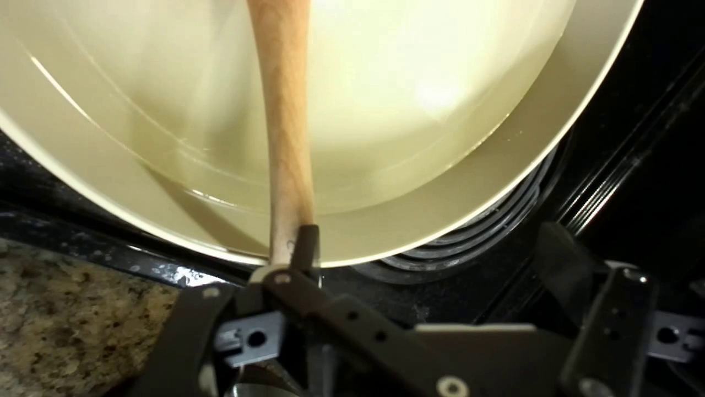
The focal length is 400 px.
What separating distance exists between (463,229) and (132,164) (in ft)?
0.75

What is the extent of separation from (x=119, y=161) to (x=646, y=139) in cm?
40.8

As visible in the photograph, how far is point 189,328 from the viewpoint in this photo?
0.09 metres

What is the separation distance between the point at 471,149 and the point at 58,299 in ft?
0.93

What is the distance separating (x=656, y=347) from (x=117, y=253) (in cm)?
22.6

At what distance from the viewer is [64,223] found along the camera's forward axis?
189mm

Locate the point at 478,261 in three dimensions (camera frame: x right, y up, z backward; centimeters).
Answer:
(10.6, -5.3, -34.9)

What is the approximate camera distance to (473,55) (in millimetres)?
229

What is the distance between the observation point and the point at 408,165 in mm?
237

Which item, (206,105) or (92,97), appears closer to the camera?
(92,97)

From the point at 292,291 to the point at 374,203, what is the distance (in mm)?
127

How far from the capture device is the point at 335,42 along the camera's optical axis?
0.20 meters

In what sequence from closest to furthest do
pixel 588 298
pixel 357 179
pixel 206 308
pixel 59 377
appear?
pixel 206 308 → pixel 588 298 → pixel 357 179 → pixel 59 377

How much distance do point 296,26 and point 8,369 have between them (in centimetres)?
30.2

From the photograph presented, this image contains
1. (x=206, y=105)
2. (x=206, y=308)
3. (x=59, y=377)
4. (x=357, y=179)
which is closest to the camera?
(x=206, y=308)

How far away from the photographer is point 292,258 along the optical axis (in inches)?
5.05

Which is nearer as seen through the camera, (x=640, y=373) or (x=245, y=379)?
(x=640, y=373)

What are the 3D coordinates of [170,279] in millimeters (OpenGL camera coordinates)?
(-103, -45, -226)

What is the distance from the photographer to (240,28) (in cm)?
17.3

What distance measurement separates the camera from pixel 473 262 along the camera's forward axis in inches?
13.68

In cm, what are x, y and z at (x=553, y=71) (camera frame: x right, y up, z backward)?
(11.4, 7.3, -23.3)

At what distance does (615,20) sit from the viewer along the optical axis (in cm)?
21.1

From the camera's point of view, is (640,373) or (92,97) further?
(92,97)
